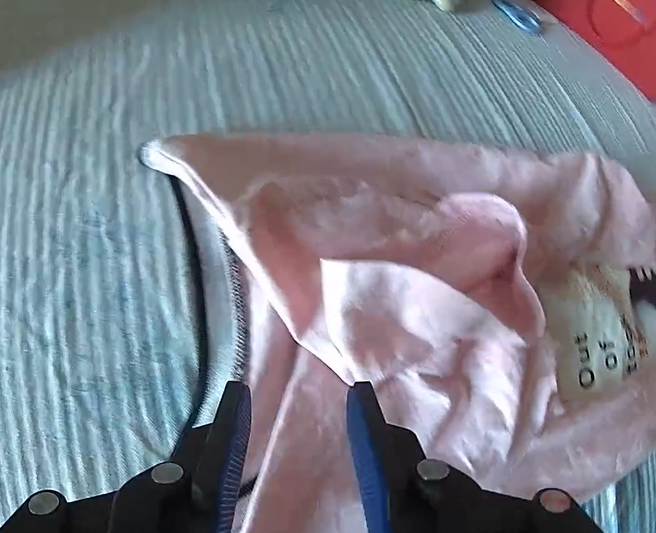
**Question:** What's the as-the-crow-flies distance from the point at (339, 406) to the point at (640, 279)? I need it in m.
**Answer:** About 0.275 m.

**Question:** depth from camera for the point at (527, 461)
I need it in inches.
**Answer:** About 7.1 in.

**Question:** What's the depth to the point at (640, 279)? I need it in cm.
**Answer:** About 26.8 cm.

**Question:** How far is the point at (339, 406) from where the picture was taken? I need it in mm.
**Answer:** About 171 mm.

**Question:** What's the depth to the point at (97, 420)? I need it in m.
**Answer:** About 0.154 m.

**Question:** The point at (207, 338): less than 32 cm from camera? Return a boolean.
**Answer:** True

